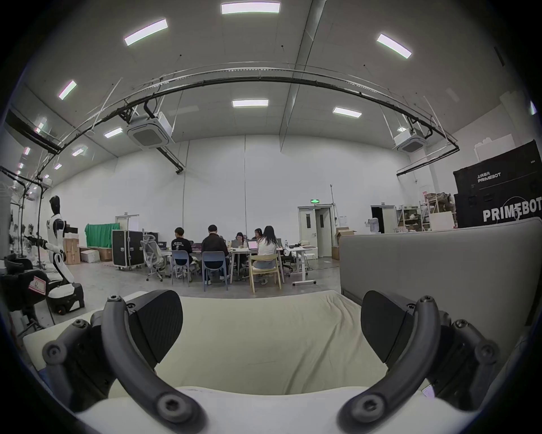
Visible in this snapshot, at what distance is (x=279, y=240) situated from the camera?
388.5 cm

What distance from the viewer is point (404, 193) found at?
7248 millimetres

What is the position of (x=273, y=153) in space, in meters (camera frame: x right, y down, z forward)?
(0.096, -2.761, 6.557)

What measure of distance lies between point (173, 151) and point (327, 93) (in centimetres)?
677.5

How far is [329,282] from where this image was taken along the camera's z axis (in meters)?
3.064

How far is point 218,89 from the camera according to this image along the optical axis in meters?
3.843

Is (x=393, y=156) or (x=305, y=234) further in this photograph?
(x=393, y=156)

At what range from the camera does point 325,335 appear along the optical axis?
65.9cm

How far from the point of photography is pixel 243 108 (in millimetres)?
4925

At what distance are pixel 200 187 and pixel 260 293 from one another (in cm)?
499.9

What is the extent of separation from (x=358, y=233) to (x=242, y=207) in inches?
200.87

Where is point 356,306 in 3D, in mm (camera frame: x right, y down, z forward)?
(600, 629, 918)

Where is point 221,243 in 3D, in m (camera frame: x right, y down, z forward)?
(-0.990, 0.518, 3.081)

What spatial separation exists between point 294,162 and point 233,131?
2.977m

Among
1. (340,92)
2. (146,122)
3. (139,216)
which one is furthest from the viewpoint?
(139,216)

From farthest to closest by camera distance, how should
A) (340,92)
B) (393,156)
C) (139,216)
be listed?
(393,156) > (139,216) > (340,92)

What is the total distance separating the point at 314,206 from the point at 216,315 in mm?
6012

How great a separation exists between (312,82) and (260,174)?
438.3 cm

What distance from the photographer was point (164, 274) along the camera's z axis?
12.321 feet

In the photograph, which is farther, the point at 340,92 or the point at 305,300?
the point at 340,92

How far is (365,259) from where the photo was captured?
3.086 feet

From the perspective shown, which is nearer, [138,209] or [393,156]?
[138,209]

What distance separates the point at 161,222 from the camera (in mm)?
5699
